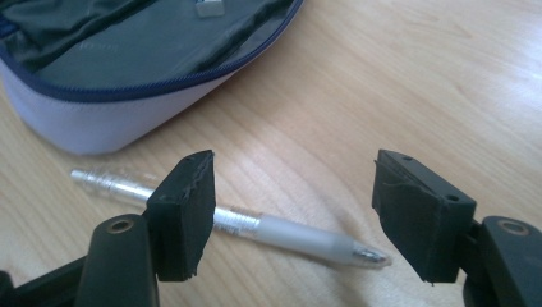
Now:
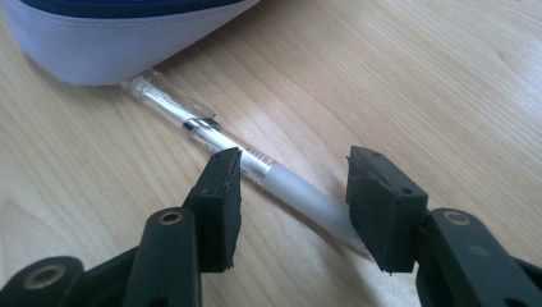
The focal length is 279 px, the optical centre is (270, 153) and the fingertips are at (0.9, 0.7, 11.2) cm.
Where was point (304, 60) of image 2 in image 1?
[284, 106]
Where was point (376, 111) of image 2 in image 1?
[353, 150]
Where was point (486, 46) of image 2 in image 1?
[445, 81]
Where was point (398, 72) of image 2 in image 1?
[369, 110]
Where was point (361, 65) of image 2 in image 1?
[335, 107]
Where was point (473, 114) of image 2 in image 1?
[441, 145]
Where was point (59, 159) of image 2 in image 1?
[58, 220]
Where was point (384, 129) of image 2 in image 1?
[361, 166]
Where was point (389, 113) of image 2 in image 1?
[364, 150]
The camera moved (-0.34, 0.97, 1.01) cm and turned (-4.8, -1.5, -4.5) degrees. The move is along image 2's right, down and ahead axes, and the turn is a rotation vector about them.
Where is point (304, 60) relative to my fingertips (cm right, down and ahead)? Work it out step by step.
Match in image 1: (284, 106)
Lens distortion: small
Without the rotation = (284, 106) rotated by (4.8, 1.5, 4.5) degrees = (296, 83)
Parallax in y = 83 - 60 = 23 px
Pixels from centre = 83 - 153 = -70 px
Depth = (focal length * move down - pixels from centre * move ahead) / parallax = (279 * 0.97 - (-70) * 1.01) / 23 = (270.63 - (-70.7)) / 23 = 341.33 / 23 = 14.8 cm
Right of the camera = (x - centre x) * depth / focal length = (304 - 270) * 14.8 / 279 = 1.8 cm
Down from the camera = (y - centre y) * depth / focal length = (60 - 153) * 14.8 / 279 = -4.9 cm
Offset = (right, down, depth) - fingertips = (1.8, -4.9, 14.8) - (0.9, 0.7, 11.2) = (0.9, -5.6, 3.6) cm
Between the fingers? no
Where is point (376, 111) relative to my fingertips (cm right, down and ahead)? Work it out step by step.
Match in image 1: (353, 150)
Lens distortion: small
Without the rotation = (353, 150) rotated by (4.8, 1.5, 4.5) degrees = (362, 133)
Parallax in y = 133 - 111 = 22 px
Pixels from centre = 133 - 153 = -20 px
Depth = (focal length * move down - pixels from centre * move ahead) / parallax = (279 * 0.97 - (-20) * 1.01) / 22 = (270.63 - (-20.2)) / 22 = 290.83 / 22 = 13.2 cm
Right of the camera = (x - centre x) * depth / focal length = (376 - 270) * 13.2 / 279 = 5.0 cm
Down from the camera = (y - centre y) * depth / focal length = (111 - 153) * 13.2 / 279 = -2.0 cm
Offset = (right, down, depth) - fingertips = (5.0, -2.0, 13.2) - (0.9, 0.7, 11.2) = (4.1, -2.7, 2.0) cm
Between the fingers? no
